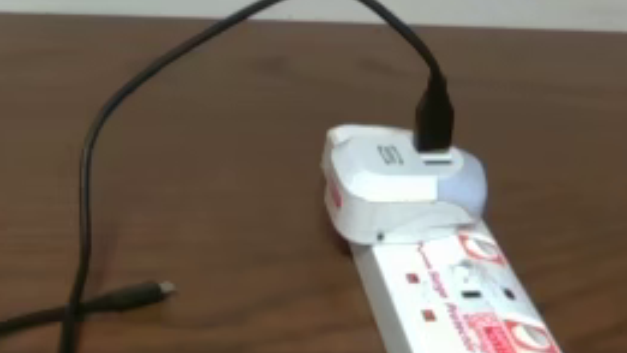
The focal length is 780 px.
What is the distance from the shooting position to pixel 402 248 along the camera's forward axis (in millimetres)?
347

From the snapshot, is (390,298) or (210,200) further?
(210,200)

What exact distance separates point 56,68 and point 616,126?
1.225 feet

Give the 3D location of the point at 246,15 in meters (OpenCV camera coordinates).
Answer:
(-0.053, -0.124, 0.595)

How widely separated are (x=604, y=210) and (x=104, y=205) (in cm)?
27.0

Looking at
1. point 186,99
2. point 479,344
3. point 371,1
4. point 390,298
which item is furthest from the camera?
point 371,1

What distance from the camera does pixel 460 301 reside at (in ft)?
1.050

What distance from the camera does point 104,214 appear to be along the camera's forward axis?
385 mm

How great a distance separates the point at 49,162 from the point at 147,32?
0.595 feet

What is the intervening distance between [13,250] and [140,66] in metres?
0.201

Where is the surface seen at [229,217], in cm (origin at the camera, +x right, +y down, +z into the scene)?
(-4.4, 2.0, 39.6)

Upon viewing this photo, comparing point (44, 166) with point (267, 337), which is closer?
point (267, 337)

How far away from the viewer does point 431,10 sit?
643 millimetres

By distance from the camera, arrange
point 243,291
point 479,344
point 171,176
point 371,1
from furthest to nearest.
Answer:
point 371,1, point 171,176, point 243,291, point 479,344

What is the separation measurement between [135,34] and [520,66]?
288 mm

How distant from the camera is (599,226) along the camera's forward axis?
1.417ft

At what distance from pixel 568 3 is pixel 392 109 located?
0.239 metres

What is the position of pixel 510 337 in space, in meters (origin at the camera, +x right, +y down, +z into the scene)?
(0.073, 0.060, 0.306)

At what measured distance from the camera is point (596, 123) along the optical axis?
538 millimetres

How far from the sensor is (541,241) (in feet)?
1.360

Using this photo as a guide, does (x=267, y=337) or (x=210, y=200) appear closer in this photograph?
(x=267, y=337)

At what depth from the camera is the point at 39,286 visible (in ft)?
1.102

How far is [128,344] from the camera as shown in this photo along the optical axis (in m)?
0.316
